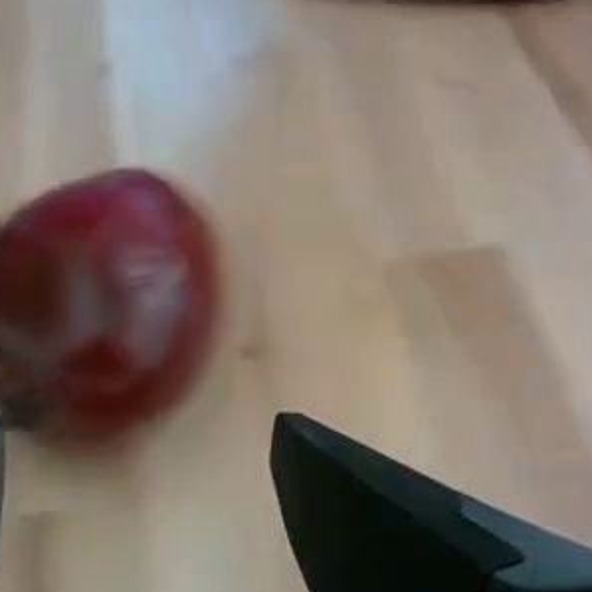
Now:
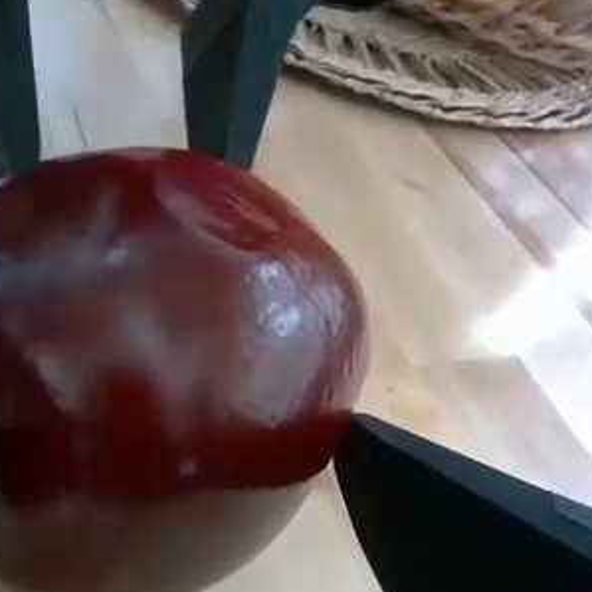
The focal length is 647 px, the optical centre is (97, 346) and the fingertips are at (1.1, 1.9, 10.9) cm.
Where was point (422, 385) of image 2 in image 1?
[380, 279]
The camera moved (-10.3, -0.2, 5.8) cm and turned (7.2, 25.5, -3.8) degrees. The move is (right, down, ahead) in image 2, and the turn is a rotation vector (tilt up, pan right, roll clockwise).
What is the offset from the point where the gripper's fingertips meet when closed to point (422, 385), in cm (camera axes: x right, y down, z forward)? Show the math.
In image 1: (380, 279)
Lens distortion: small
Without the rotation = (380, 279) rotated by (-7.2, -25.5, 3.8) degrees = (76, 372)
Parallax in x = 76 - 422 = -346 px
Pixels from centre = 76 - 97 = -21 px
Depth = (focal length * move right - pixels from centre * move ahead) / parallax = (647 * (-10.3) - (-21) * 5.8) / (-346) = (-6664.1 - (-121.8)) / (-346) = -6542.3 / (-346) = 18.9 cm
Right of the camera = (x - centre x) * depth / focal length = (422 - 97) * 18.9 / 647 = 9.5 cm
Down from the camera = (y - centre y) * depth / focal length = (385 - 346) * 18.9 / 647 = 1.1 cm
Offset = (right, down, depth) - fingertips = (9.5, 1.1, 18.9) - (1.1, 1.9, 10.9) = (8.4, -0.8, 8.0) cm
Between the fingers? no
